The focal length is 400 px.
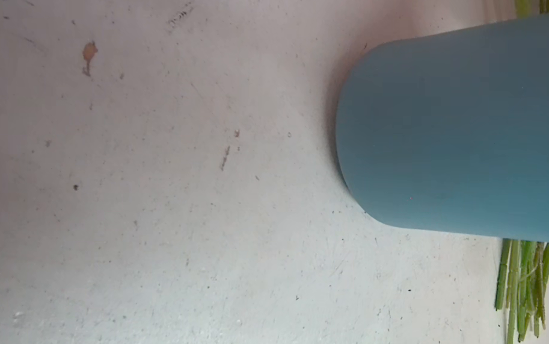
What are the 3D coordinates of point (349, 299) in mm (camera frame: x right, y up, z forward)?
(43, -67, 224)

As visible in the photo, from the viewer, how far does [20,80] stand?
0.155 metres

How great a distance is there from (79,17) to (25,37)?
0.016 meters

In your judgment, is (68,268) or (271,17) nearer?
(68,268)

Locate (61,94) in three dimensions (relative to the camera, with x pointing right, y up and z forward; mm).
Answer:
(-65, 24, 159)

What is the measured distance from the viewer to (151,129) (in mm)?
173

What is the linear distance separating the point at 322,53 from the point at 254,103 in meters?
0.046

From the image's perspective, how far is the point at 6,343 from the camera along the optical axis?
0.511ft

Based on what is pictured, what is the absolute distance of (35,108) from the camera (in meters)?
0.157

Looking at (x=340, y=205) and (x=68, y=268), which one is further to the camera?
(x=340, y=205)

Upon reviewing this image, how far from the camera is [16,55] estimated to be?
154 mm

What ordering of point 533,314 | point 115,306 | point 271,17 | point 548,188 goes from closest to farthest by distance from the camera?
point 548,188
point 115,306
point 271,17
point 533,314

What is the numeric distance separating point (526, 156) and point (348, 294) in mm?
131

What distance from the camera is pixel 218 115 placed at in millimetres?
184

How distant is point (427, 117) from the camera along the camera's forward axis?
156 millimetres

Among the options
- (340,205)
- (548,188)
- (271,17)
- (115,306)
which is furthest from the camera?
(340,205)

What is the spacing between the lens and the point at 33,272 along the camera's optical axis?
158 millimetres

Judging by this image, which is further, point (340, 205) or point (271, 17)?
point (340, 205)

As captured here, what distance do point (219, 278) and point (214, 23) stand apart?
0.329ft

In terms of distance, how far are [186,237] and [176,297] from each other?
0.023m

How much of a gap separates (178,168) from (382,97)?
0.293 ft

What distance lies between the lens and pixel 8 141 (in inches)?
6.07

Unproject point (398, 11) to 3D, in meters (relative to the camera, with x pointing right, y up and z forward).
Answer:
(0.075, 0.091, 0.234)
